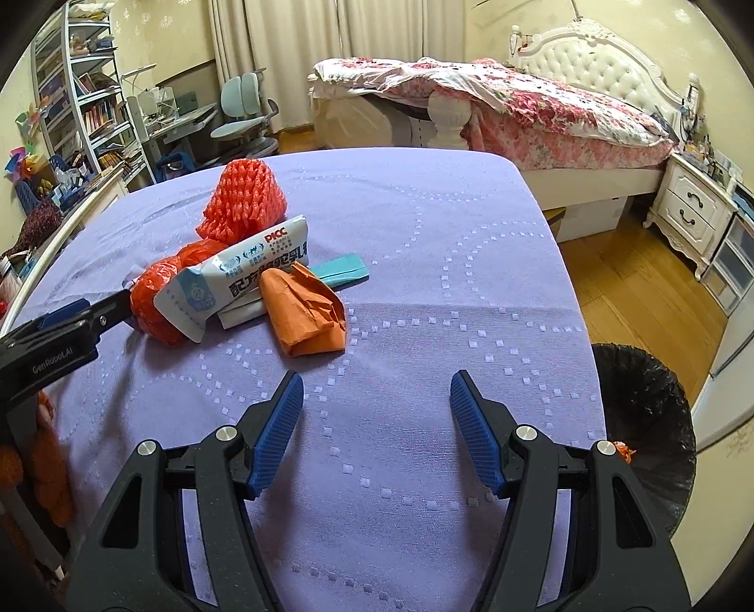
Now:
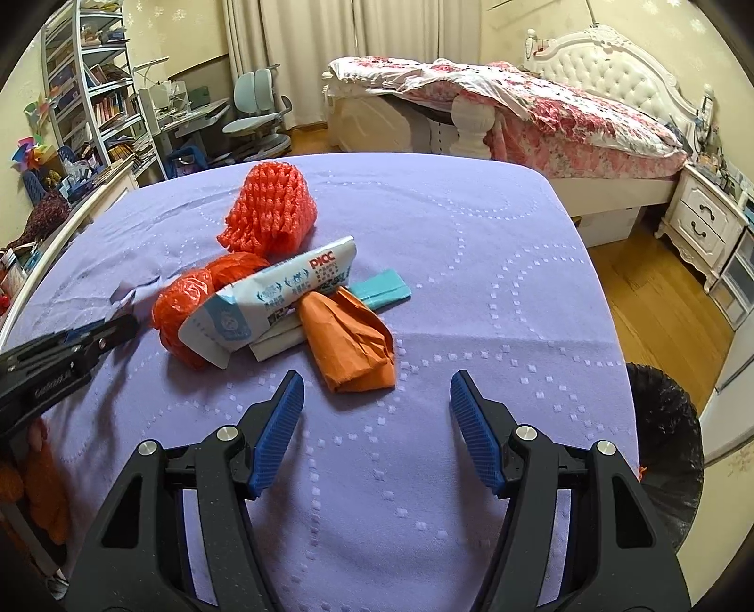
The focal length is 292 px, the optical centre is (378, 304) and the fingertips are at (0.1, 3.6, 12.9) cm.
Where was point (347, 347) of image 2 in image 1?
[298, 312]
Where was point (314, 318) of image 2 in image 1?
[271, 289]
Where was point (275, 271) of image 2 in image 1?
[236, 247]
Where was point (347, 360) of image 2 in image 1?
[298, 325]
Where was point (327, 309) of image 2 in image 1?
[282, 281]
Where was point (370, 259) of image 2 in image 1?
[332, 243]
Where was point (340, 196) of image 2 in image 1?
[311, 190]
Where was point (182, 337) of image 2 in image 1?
[162, 309]
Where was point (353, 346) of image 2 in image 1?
[303, 311]
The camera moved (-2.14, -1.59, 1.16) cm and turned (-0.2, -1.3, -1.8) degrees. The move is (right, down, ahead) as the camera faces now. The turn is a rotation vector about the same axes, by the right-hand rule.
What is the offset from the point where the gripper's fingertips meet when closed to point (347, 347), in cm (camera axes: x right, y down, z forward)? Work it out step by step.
In image 1: (298, 312)
Lens distortion: small
Without the rotation = (298, 312) rotated by (0.2, 1.3, 1.8) degrees = (305, 309)
Disparity in x = 305 - 347 = -42 px
Pixels from centre = 305 - 378 = -73 px
Depth = (focal length * move right - pixels from centre * move ahead) / disparity = (292 * (-2.14) - (-73) * 1.16) / (-42) = (-624.88 - (-84.68)) / (-42) = -540.2 / (-42) = 12.9 cm
Right of the camera = (x - centre x) * depth / focal length = (347 - 378) * 12.9 / 292 = -1.4 cm
Down from the camera = (y - centre y) * depth / focal length = (347 - 304) * 12.9 / 292 = 1.9 cm
From the fingertips = (right, down, depth) - fingertips = (-1.4, 1.9, 12.9) - (0.1, 3.6, 12.9) = (-1.5, -1.7, 0.0) cm
Between the fingers? maybe
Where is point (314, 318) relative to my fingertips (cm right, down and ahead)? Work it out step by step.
In image 1: (271, 289)
Lens distortion: too large to triangulate
Depth ≈ 13.2 cm
Right of the camera = (x - centre x) * depth / focal length = (314 - 378) * 13.2 / 292 = -2.9 cm
Down from the camera = (y - centre y) * depth / focal length = (318 - 304) * 13.2 / 292 = 0.6 cm
From the fingertips = (right, down, depth) - fingertips = (-2.9, 0.6, 13.2) - (0.1, 3.6, 12.9) = (-3.0, -3.0, 0.3) cm
Between the fingers? no
